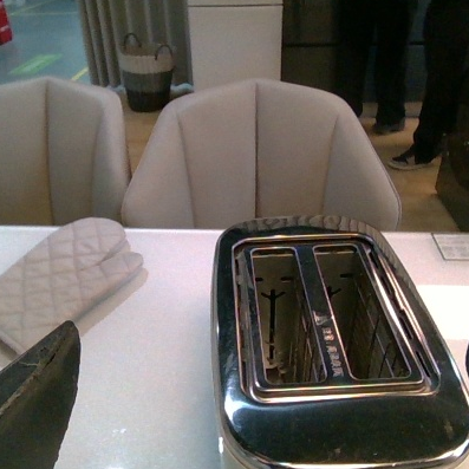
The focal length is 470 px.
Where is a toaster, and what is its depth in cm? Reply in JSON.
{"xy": [345, 410], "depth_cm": 26.8}
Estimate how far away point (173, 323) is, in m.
0.606
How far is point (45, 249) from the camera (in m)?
0.684
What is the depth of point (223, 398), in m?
0.281
